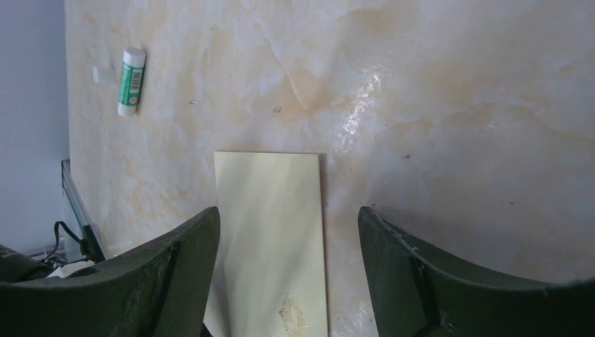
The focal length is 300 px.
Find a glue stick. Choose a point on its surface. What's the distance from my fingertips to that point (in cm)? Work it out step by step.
Where the fingertips would meet: pixel (289, 212), depth ≈ 14.9 cm
Glue stick: pixel (132, 63), depth ≈ 30.5 cm
Forward = object depth − fingertip depth = 30.5 − 14.9 = 15.6 cm
Right of the fingertips ≈ -16.3 cm
Down from the fingertips ≈ -12.9 cm
Total distance = √(forward² + right² + down²) = √(15.6² + (-16.3)² + (-12.9)²) = 26.0 cm
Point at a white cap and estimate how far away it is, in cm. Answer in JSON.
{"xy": [104, 74], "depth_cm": 38.2}
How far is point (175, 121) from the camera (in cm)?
28.7
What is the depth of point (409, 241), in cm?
9.9
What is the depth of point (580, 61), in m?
0.094
